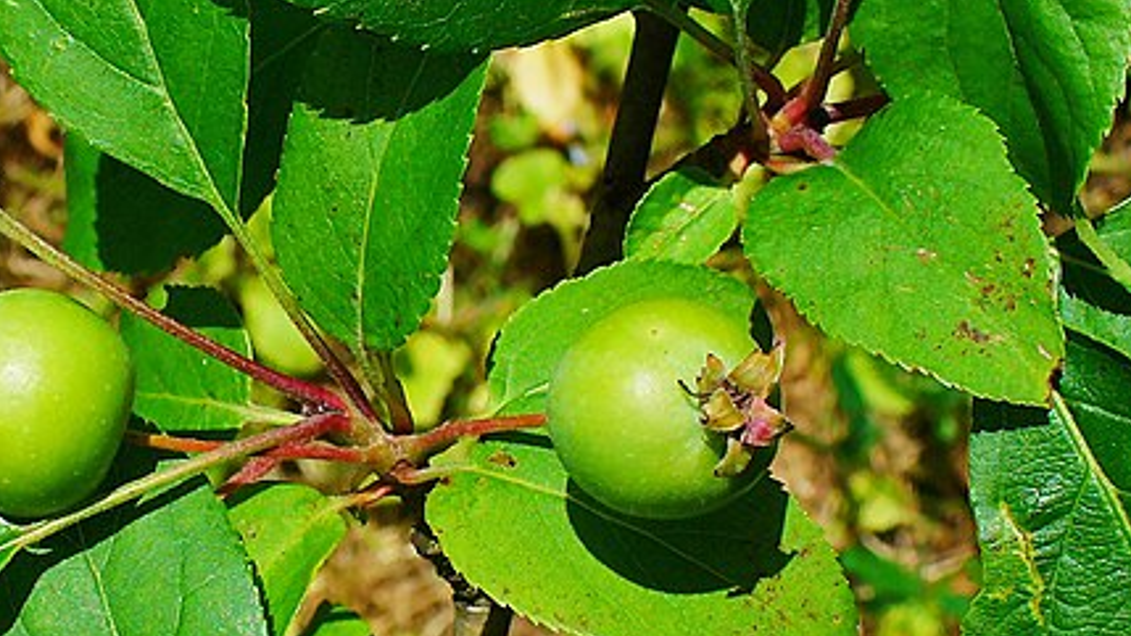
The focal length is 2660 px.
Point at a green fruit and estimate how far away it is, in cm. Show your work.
Pixel: (655, 410)
Endpoints: (644, 518), (665, 299)
Apparent size = √((665 - 644)² + (518 - 299)²) = 220 px
Physical size ≈ 2.4 cm
Distance = focal length × physical size / apparent size = 2660 × 2.4 / 220 = 29.0 cm
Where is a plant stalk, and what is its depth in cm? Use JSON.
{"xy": [162, 318], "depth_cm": 32.0}
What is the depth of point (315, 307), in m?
0.325
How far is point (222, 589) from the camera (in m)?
0.302
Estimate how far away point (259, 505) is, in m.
0.338
